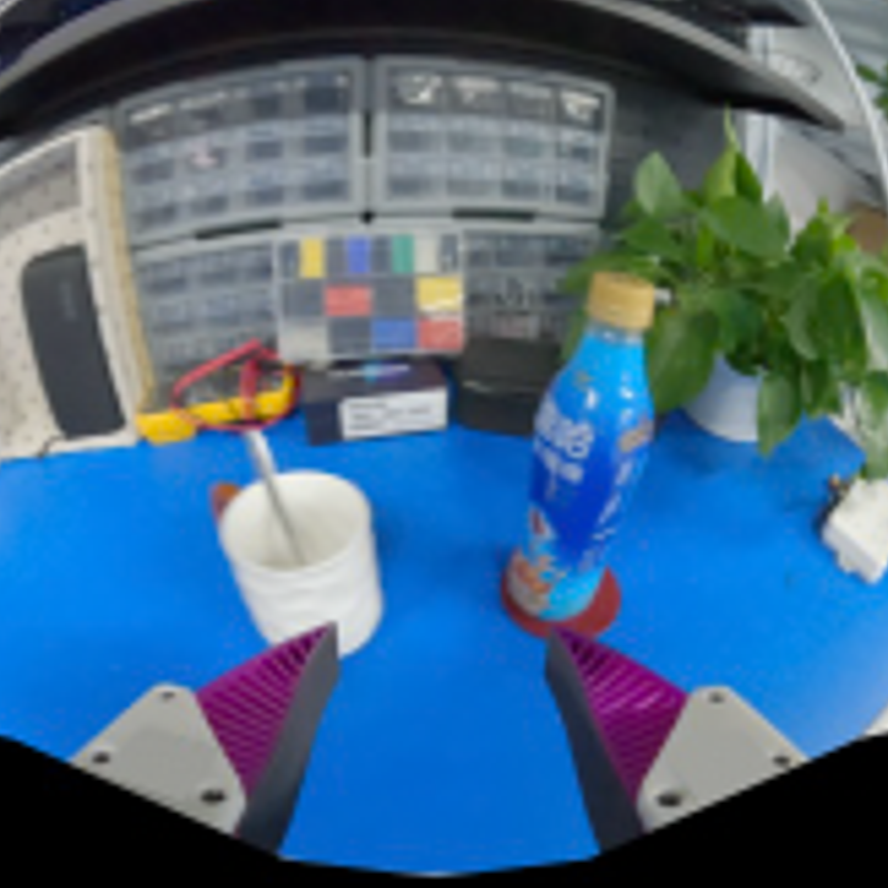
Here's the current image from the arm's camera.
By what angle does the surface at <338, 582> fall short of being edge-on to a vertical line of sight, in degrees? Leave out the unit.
1
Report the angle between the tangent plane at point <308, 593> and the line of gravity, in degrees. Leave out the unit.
1
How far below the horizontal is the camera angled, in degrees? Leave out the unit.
37
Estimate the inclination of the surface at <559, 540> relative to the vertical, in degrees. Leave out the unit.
5
